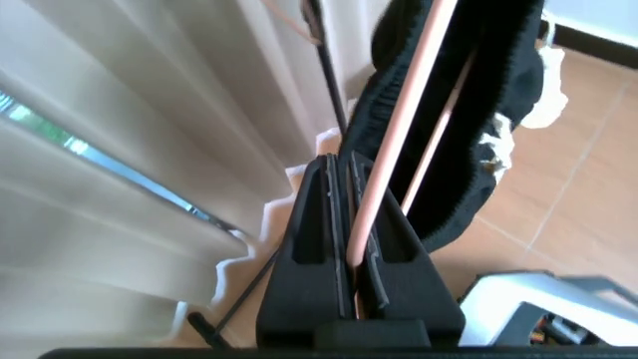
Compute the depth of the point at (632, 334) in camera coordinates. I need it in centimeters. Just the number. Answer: 70.3
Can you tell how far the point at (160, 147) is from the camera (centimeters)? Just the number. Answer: 69.8
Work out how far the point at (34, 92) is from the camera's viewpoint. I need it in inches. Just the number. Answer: 17.5
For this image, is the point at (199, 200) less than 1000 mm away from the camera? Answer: Yep.
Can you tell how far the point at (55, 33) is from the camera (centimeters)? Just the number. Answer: 47.7
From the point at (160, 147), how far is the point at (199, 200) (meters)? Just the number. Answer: 0.190
